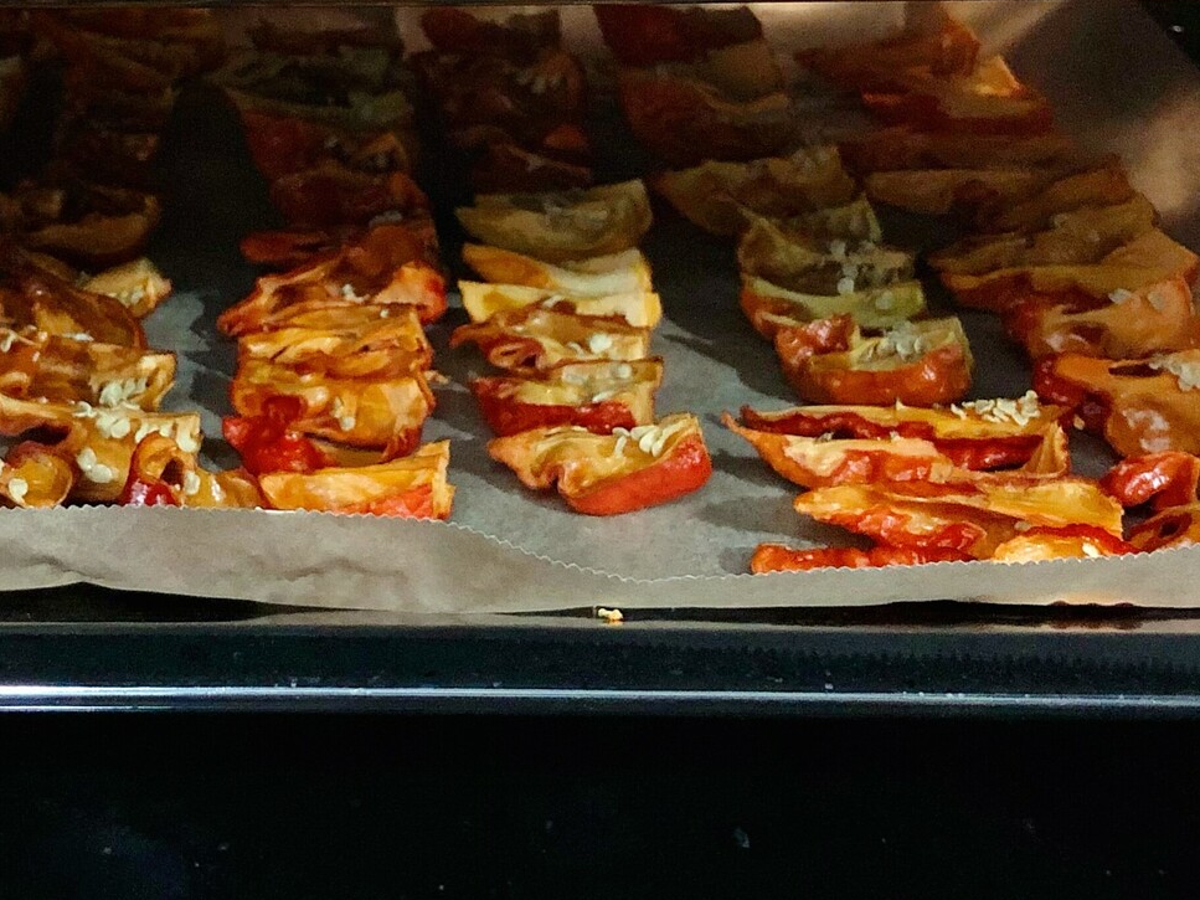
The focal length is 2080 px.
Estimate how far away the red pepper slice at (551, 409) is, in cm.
40.9
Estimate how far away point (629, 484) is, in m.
0.390
